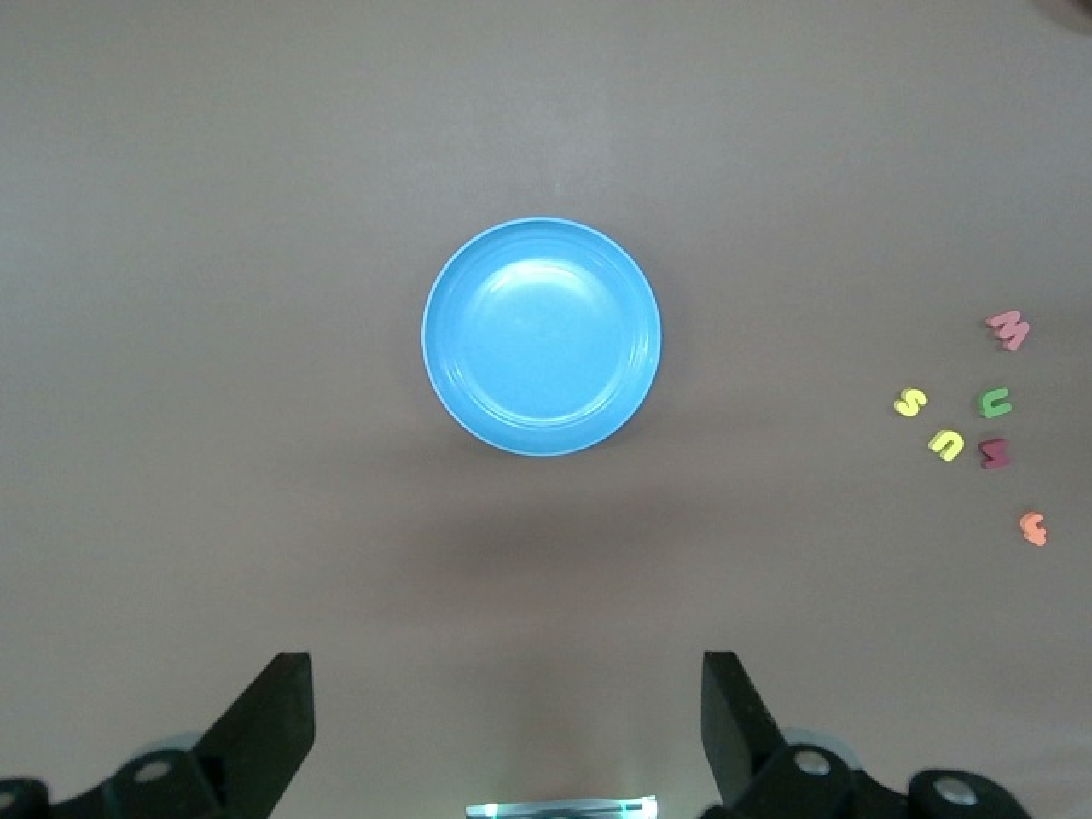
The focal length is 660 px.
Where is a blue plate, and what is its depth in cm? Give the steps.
Pixel: (540, 331)
Opposite edges: (422, 336), (659, 336)
Span in pixels = 659 - 422 = 237 px
Physical span: about 19.6 cm
Depth = focal length * physical span / span in pixels = 660 * 19.6 / 237 = 54.6 cm
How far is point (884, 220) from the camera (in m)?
0.550
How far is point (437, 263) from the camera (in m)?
0.556
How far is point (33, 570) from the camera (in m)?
0.614
